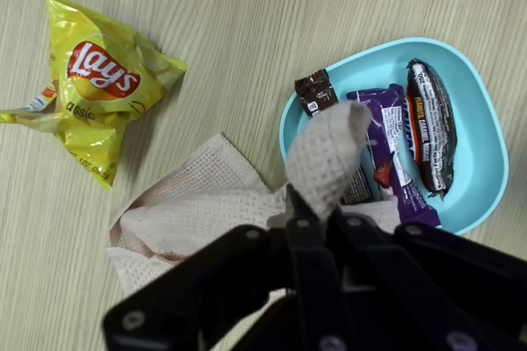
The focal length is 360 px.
> What horizontal direction, left or right, takes the yellow chip bag at (91, 95) to the dark bar at (432, 129) in this picture?
right
> Work out the camera-relative left/right, up/down and forward/back move that takes the brown bar at (316, 92) to the spot where the dark bar at (432, 129) is. A rough figure will do.
right: 4 inches, down: 1 inch and forward: 0 inches
> Along the camera's depth axis, is the cloth at (328, 153) farther or closer than the purple-wrapped bar at (382, 129)?
closer
> Horizontally in the image, is the purple-wrapped bar at (382, 129) on the left or the right of the yellow chip bag at (91, 95)?
right
> In the wrist camera image, does the cloth at (328, 153) need to be moved right or left to be at the dark bar at (432, 129)?
right
> Using the yellow chip bag at (91, 95) as the anchor, which vertical direction in the image is the cloth at (328, 153)? Answer up or down.
down
> With respect to the cloth at (328, 153), where is the yellow chip bag at (91, 95) in depth from the camera: farther or closer?
farther
